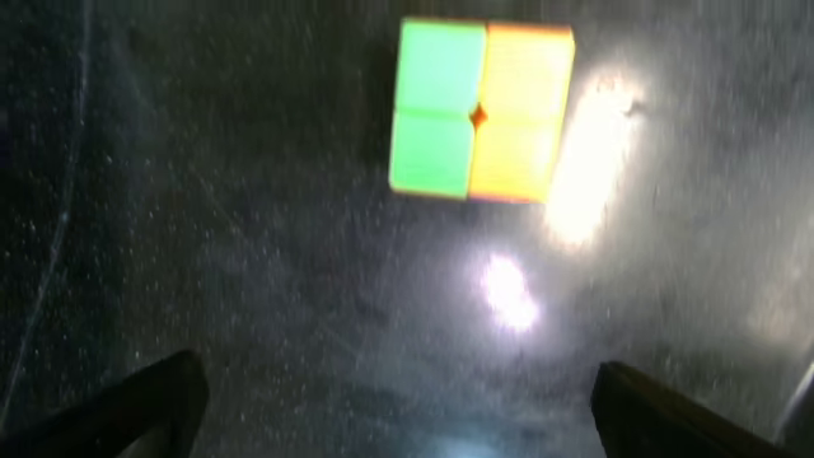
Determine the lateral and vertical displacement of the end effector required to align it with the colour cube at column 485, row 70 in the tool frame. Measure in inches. 0.9 inches right; 2.3 inches up
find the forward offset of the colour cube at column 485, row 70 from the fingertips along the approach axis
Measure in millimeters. about 63 millimeters
